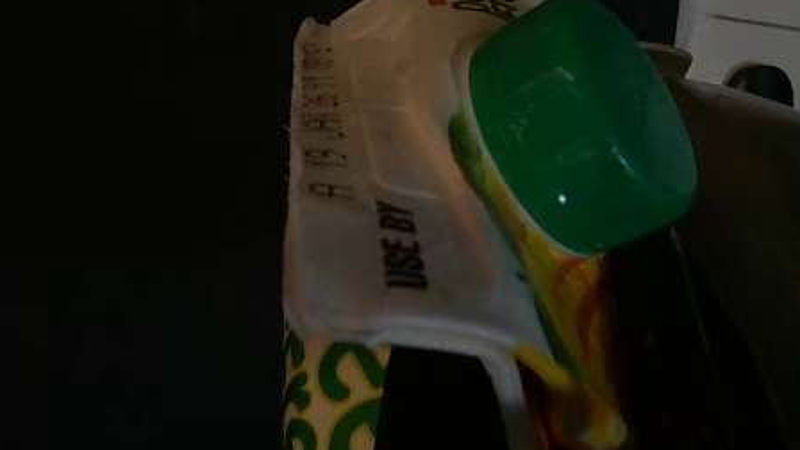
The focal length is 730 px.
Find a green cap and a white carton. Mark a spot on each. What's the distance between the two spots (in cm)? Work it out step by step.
Green cap: pixel (575, 127), depth: about 6.5 cm
White carton: pixel (391, 234), depth: about 6.5 cm
Difference in the image plane: about 1.9 cm
Depth difference = 6.5 - 6.5 = 0.0 cm
Distance = sqrt(difference in the image plane^2 + depth difference^2) = sqrt(1.9^2 + 0.0^2) = 1.9 cm
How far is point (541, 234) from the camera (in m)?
0.069
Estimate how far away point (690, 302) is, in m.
0.073
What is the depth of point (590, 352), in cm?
6.7
